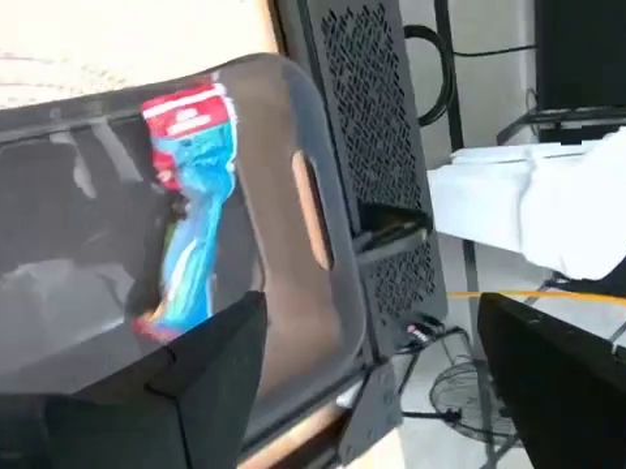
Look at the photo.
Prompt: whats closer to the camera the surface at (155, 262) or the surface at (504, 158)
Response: The surface at (155, 262)

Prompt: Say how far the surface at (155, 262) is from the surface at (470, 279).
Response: ~173.6 cm

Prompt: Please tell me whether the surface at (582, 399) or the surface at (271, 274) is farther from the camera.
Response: The surface at (271, 274)

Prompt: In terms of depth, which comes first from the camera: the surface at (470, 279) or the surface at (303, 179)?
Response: The surface at (303, 179)

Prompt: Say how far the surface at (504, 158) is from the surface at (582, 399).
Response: ~136.3 cm

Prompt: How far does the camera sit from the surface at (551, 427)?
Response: ~7.5 cm

